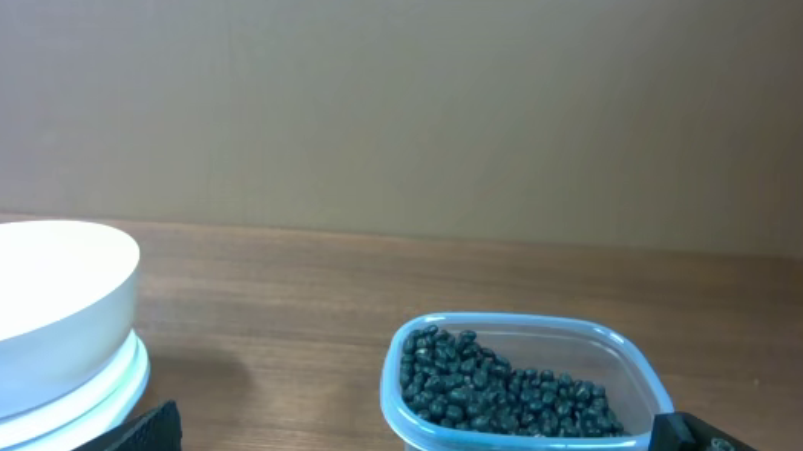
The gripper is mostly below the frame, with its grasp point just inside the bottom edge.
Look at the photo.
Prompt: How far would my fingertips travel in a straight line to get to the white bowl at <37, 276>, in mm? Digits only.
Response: 397

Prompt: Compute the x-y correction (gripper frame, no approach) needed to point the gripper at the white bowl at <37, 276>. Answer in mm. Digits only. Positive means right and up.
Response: -289, -98

